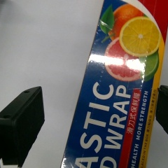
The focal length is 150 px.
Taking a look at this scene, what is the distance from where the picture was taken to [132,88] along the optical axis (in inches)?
4.00

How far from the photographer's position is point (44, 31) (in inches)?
7.22

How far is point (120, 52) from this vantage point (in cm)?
10.8

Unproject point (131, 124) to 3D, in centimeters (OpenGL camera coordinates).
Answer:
(3.0, -2.6, -9.7)

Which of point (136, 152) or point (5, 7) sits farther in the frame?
point (5, 7)

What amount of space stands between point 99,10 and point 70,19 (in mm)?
36

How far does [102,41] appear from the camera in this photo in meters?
0.11

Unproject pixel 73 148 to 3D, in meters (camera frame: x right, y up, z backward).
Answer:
(-0.007, -0.042, -0.100)

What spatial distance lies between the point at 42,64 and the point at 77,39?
0.162ft

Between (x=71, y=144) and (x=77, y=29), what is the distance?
0.429 feet

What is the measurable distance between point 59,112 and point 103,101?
72mm

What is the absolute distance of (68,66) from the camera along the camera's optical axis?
170mm

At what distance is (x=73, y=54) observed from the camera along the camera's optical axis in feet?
0.56

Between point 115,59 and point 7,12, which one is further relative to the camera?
point 7,12

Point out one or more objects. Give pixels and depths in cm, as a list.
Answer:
- plastic wrap box (120, 87): 10.3 cm

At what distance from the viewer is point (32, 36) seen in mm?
184

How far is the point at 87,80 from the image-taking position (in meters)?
0.11

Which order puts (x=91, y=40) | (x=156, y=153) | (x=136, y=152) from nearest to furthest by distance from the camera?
1. (x=136, y=152)
2. (x=156, y=153)
3. (x=91, y=40)
